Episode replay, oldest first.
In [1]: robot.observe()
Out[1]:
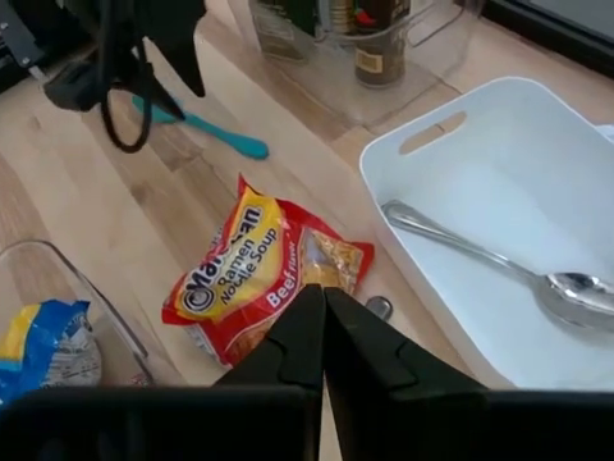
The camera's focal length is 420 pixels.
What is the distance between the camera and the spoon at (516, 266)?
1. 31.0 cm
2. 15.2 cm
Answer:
1
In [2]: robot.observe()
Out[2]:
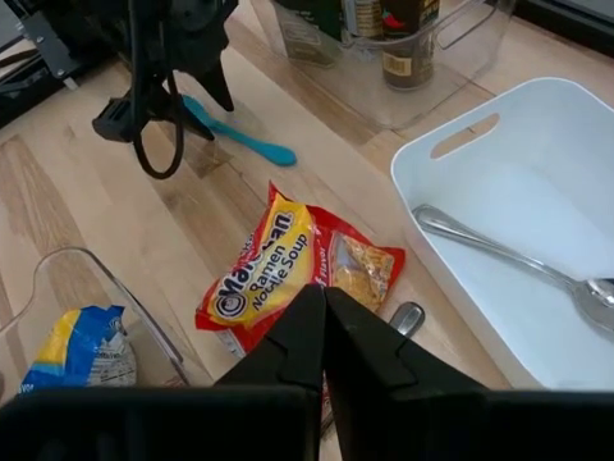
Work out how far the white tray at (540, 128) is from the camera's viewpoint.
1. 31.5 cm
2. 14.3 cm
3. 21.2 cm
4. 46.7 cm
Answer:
1
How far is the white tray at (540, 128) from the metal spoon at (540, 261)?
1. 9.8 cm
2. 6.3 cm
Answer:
1
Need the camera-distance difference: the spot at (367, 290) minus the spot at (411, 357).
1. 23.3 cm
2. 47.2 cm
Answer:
1
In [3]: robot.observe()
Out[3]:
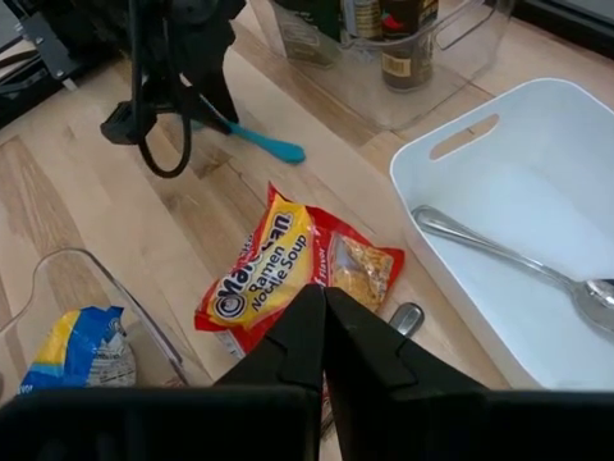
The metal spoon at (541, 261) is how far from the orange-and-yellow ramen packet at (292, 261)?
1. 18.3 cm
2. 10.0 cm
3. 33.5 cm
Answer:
1
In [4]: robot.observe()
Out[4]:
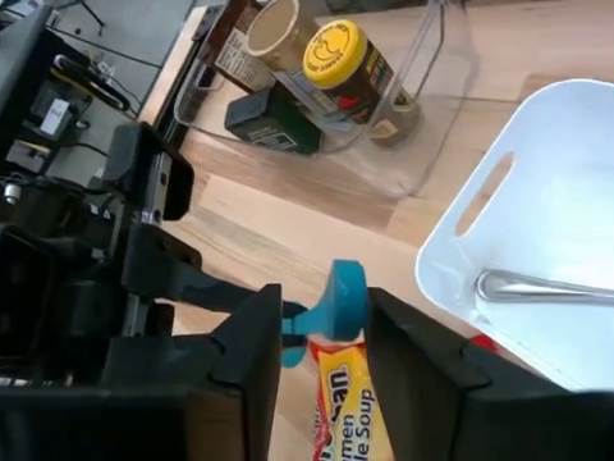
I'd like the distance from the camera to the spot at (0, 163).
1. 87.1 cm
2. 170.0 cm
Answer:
1
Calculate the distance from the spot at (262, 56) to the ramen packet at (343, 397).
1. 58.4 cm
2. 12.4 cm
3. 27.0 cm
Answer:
3
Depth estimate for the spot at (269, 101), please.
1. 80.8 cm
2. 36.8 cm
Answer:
2
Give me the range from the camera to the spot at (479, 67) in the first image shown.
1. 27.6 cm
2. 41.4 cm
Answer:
2
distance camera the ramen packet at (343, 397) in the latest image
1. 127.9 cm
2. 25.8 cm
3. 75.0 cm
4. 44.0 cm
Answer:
2
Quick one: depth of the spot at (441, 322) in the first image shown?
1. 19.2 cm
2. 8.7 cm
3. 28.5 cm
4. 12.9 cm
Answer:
3
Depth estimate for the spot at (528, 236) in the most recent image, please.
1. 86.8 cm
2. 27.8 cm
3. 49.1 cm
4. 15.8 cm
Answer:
2
